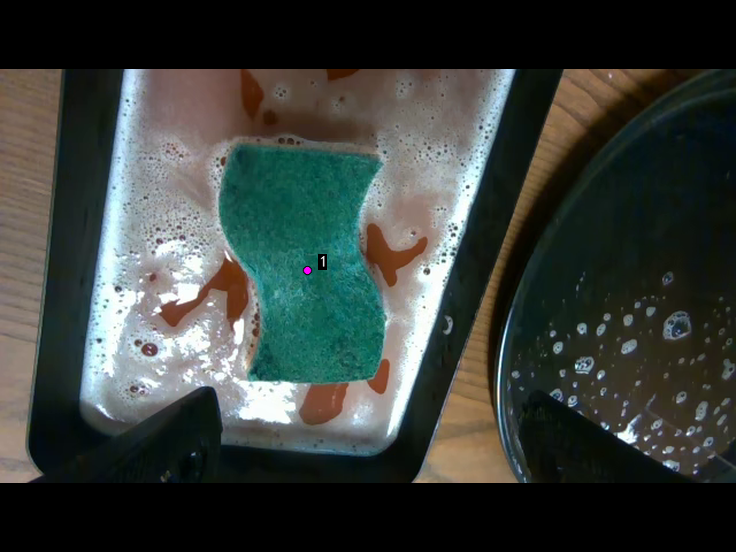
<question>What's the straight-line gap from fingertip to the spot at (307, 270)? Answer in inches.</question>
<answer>3.7 inches away.</answer>
